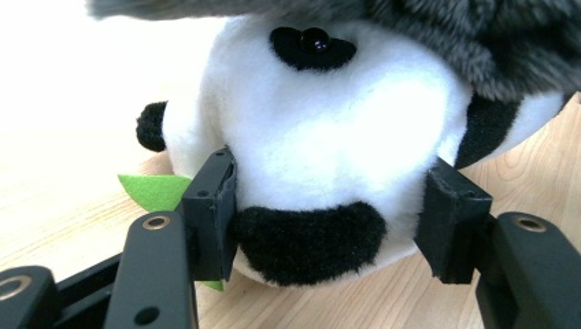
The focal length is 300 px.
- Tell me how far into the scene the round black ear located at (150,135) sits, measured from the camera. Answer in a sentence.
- The scene depth at the round black ear located at (150,135) is 154 millimetres.
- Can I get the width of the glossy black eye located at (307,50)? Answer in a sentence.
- To grasp the glossy black eye located at (307,50), the gripper must open about 14 millimetres.
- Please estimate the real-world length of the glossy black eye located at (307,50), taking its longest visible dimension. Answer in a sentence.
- The length of the glossy black eye located at (307,50) is about 27 millimetres.
